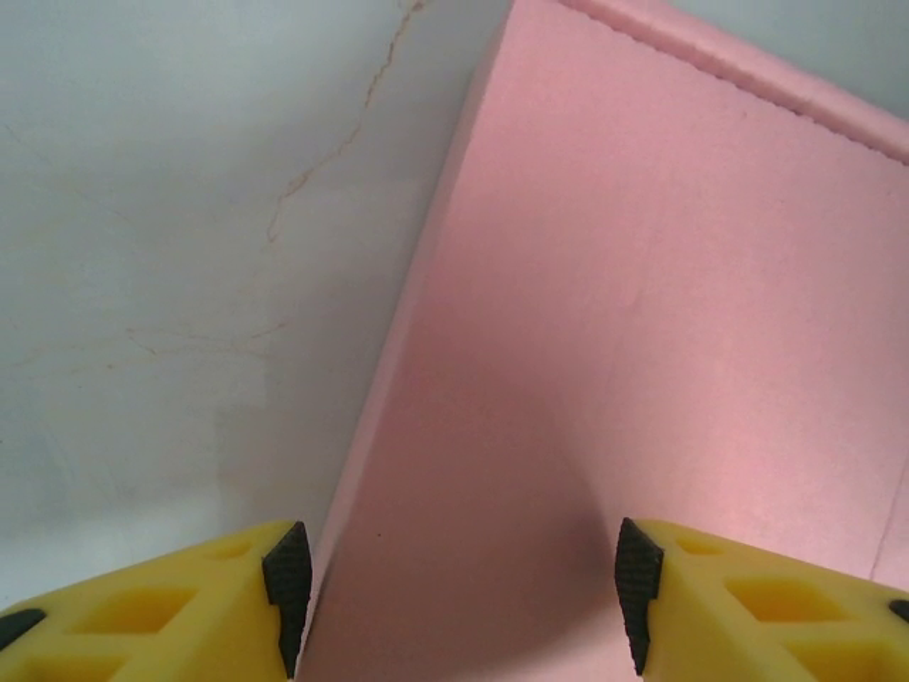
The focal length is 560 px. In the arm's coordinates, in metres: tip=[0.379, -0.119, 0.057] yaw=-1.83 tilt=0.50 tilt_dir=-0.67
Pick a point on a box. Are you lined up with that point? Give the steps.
Box: at (641, 313)
Going straight down, the gripper lands at: (464, 548)
Error right in the picture: about 0.029 m
Error up in the picture: about 0.039 m
Picture right, in the arm's axes = (cos(yaw), sin(yaw)) = (cos(-1.83), sin(-1.83)) = (-0.256, -0.967)
Picture up, in the arm's axes = (-sin(yaw), cos(yaw)) = (0.967, -0.256)
Move = error right * picture right + error up * picture up = 0.029 * (-0.256, -0.967) + 0.039 * (0.967, -0.256) = (0.030, -0.038) m
New position = tip + move = (0.379, -0.119) + (0.030, -0.038) = (0.409, -0.157) m
Length of the move = sqrt(0.030^2 + (-0.038)^2) = 0.048 m
Lined up (within 0.02 m)? 0.048 >= 0.02, so no
